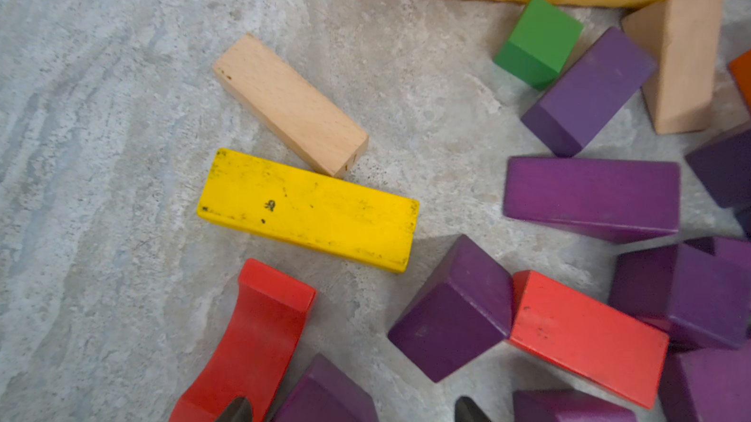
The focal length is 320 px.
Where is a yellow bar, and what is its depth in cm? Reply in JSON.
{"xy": [264, 198], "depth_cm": 13.3}
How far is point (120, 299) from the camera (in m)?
0.138
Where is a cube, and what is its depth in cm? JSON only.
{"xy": [454, 321], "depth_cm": 11.9}
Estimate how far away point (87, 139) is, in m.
0.151
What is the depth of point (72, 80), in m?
0.157
